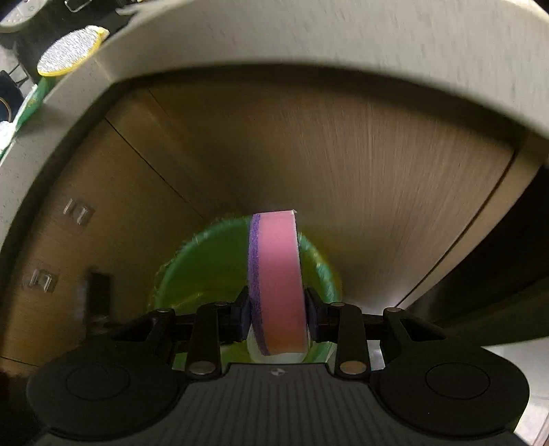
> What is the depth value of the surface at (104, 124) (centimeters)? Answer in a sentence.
The estimated depth of the surface at (104, 124) from the camera is 25.9 centimeters.
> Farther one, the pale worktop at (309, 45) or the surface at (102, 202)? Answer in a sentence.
Comparing the surface at (102, 202) and the pale worktop at (309, 45), the more distant object is the surface at (102, 202).
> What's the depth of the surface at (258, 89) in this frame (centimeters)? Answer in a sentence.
The distance between the lens and the surface at (258, 89) is 16.4 centimeters.
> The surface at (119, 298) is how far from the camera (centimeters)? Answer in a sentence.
From where the picture was taken, the surface at (119, 298) is about 37.1 centimeters away.
